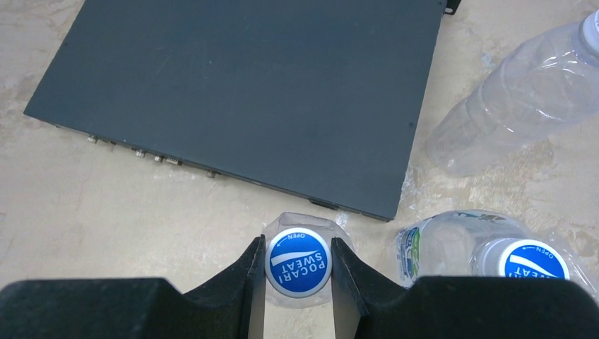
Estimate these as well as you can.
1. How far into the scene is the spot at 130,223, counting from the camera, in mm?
361mm
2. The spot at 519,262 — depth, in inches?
5.2in
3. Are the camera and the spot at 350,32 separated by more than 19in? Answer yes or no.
no
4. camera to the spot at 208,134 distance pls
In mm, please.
333mm
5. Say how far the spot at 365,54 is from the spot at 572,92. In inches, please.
7.9in
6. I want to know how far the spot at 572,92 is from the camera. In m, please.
0.187m
